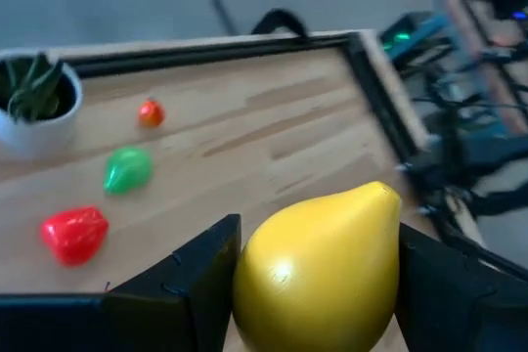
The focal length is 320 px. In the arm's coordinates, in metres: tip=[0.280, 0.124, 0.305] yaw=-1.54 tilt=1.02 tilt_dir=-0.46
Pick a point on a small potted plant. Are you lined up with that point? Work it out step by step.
Small potted plant: pixel (28, 98)
Going straight down, the gripper lands at: (306, 233)
Gap right in the image ≈ -0.119 m
Gap up in the image ≈ 0.153 m
Image right, in the arm's axes = (cos(yaw), sin(yaw)) = (cos(-1.54), sin(-1.54)) = (0.031, -1.000)
Image up, in the arm's axes = (-sin(yaw), cos(yaw)) = (1.000, 0.031)
Move = gap right · image right + gap up · image up = -0.119 · (0.031, -1.000) + 0.153 · (1.000, 0.031) = (0.149, 0.124) m
Goal = tip + move = (0.280, 0.124) + (0.149, 0.124) = (0.429, 0.248) m
Distance to move = √(0.149² + 0.124²) = 0.194 m
Lined up (within 0.02 m)? 0.194 ≥ 0.02, so no
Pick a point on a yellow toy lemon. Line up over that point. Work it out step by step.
Yellow toy lemon: pixel (316, 266)
Going straight down, the gripper lands at: (306, 233)
Gap right in the image ≈ -0.018 m (as if seen from straight overhead; perspective puts the point's pixel right of the landing spot)
Gap up in the image ≈ -0.017 m
Image right, in the arm's axes = (cos(yaw), sin(yaw)) = (cos(-1.54), sin(-1.54)) = (0.031, -1.000)
Image up, in the arm's axes = (-sin(yaw), cos(yaw)) = (1.000, 0.031)
Move = gap right · image right + gap up · image up = -0.018 · (0.031, -1.000) + (-0.017) · (1.000, 0.031) = (-0.018, 0.017) m
Goal = tip + move = (0.280, 0.124) + (-0.018, 0.017) = (0.262, 0.141) m
Distance to move = √((-0.018)² + 0.017²) = 0.025 m
Lined up to begin with (within 0.02 m)? 0.025 ≥ 0.02, so no
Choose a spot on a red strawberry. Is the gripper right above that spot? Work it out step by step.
Red strawberry: pixel (73, 233)
Going straight down, the gripper lands at: (306, 233)
Gap right in the image ≈ -0.053 m
Gap up in the image ≈ 0.063 m
Image right, in the arm's axes = (cos(yaw), sin(yaw)) = (cos(-1.54), sin(-1.54)) = (0.031, -1.000)
Image up, in the arm's axes = (-sin(yaw), cos(yaw)) = (1.000, 0.031)
Move = gap right · image right + gap up · image up = -0.053 · (0.031, -1.000) + 0.063 · (1.000, 0.031) = (0.061, 0.055) m
Goal = tip + move = (0.280, 0.124) + (0.061, 0.055) = (0.341, 0.179) m
Distance to move = √(0.061² + 0.055²) = 0.082 m
Lined up (within 0.02 m)? 0.082 ≥ 0.02, so no
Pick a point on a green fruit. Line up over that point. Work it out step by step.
Green fruit: pixel (127, 168)
Going straight down, the gripper lands at: (306, 233)
Gap right in the image ≈ -0.022 m
Gap up in the image ≈ 0.145 m
Image right, in the arm's axes = (cos(yaw), sin(yaw)) = (cos(-1.54), sin(-1.54)) = (0.031, -1.000)
Image up, in the arm's axes = (-sin(yaw), cos(yaw)) = (1.000, 0.031)
Move = gap right · image right + gap up · image up = -0.022 · (0.031, -1.000) + 0.145 · (1.000, 0.031) = (0.144, 0.026) m
Goal = tip + move = (0.280, 0.124) + (0.144, 0.026) = (0.424, 0.150) m
Distance to move = √(0.144² + 0.026²) = 0.146 m
Lined up to begin with (within 0.02 m)? 0.146 ≥ 0.02, so no
